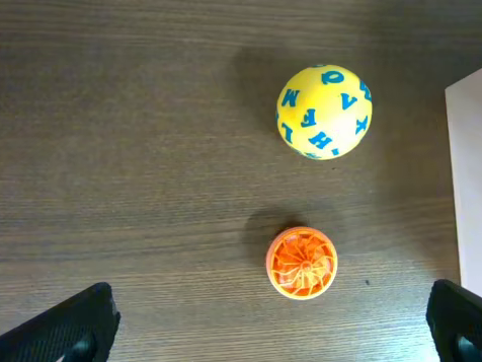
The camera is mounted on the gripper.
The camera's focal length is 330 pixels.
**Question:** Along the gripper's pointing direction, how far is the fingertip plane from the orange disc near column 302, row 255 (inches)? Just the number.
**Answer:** 5

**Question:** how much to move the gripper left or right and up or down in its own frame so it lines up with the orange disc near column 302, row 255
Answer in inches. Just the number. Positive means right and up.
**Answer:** [1, -3]

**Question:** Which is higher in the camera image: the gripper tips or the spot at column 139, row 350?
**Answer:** the gripper tips

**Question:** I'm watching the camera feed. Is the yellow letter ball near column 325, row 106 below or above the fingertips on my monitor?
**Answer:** above

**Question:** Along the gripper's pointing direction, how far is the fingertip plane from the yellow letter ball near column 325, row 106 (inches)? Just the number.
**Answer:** 5

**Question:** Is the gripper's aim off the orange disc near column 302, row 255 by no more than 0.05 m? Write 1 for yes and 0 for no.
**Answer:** 0

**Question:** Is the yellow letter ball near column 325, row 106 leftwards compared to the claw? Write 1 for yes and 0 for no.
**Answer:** 0

